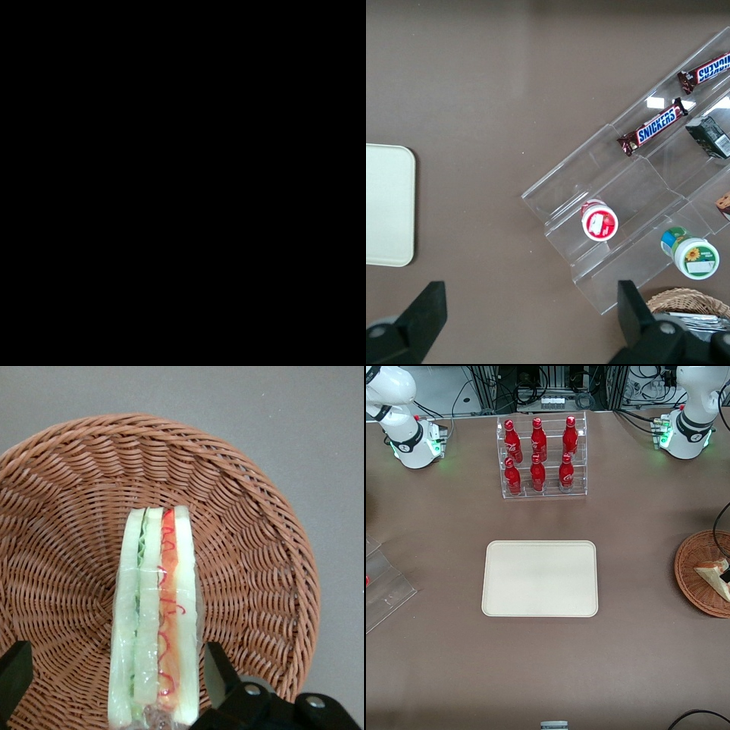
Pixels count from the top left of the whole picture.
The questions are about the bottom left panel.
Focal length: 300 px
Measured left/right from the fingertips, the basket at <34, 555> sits 8 centimeters left.
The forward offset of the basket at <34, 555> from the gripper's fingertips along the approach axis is 10 centimeters.
